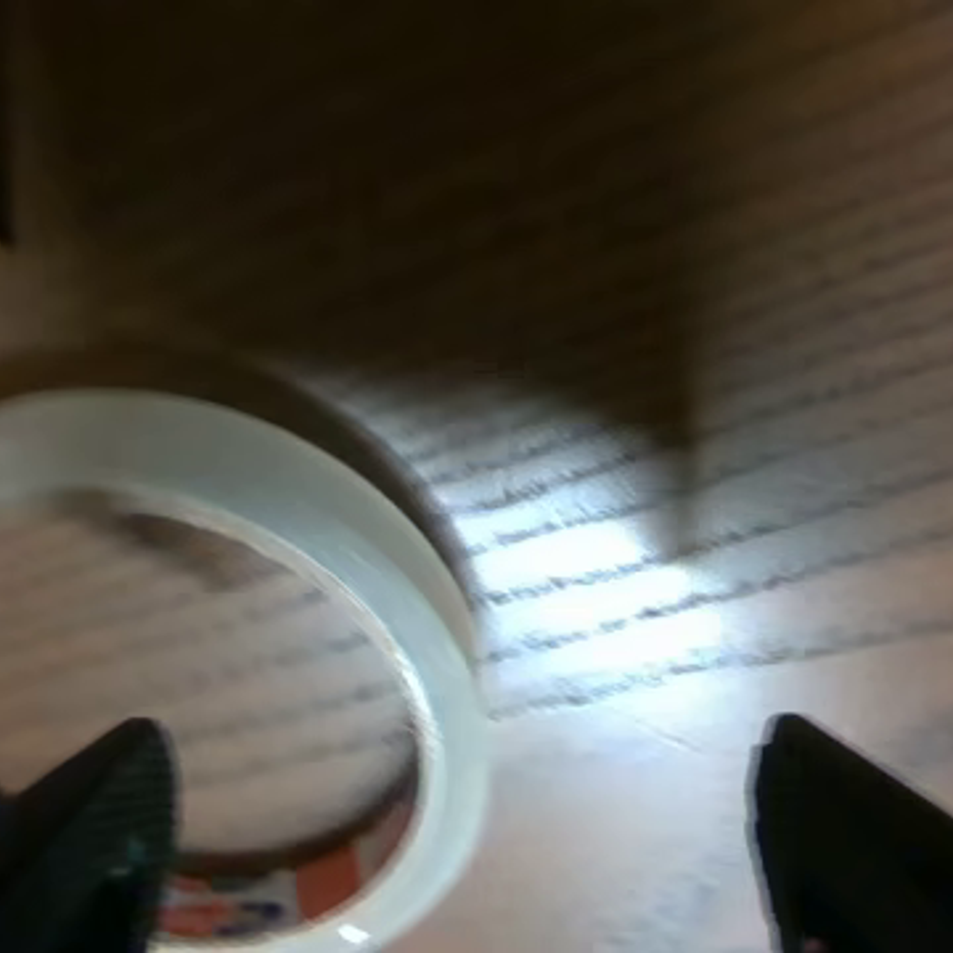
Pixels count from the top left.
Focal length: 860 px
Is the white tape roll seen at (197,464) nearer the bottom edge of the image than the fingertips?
No.

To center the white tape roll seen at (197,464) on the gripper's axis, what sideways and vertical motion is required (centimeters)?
The in-plane displacement from the gripper axis to the white tape roll seen at (197,464) amounts to 3.2 centimeters to the left and 2.9 centimeters up.

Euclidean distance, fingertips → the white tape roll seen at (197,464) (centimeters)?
The Euclidean distance from the gripper fingertips to the white tape roll seen at (197,464) is 4.9 centimeters.

